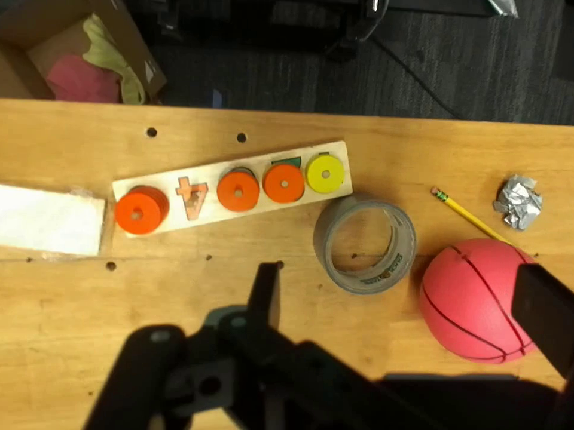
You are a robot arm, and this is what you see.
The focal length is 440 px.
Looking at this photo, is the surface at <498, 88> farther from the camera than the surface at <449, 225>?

Yes.

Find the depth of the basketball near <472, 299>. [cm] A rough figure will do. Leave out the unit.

36

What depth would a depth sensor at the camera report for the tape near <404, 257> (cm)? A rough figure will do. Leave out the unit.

41

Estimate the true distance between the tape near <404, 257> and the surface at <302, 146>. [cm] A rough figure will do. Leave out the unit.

15

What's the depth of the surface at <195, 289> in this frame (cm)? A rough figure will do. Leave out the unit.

44

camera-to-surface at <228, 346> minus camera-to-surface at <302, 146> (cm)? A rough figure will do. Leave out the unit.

-31

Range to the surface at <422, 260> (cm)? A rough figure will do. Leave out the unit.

46

